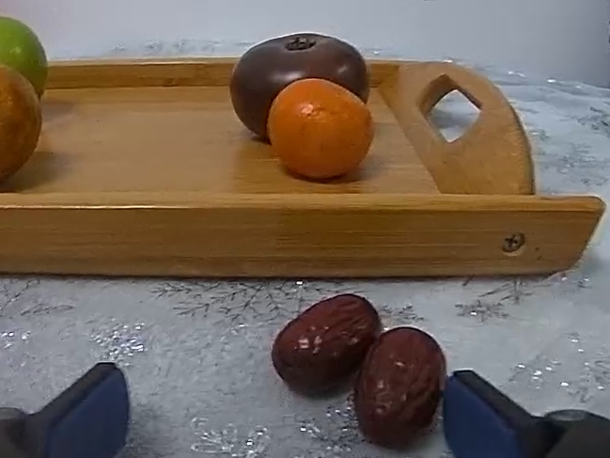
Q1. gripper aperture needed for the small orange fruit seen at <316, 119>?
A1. roughly 4.2 cm

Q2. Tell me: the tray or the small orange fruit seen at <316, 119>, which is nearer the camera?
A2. the tray

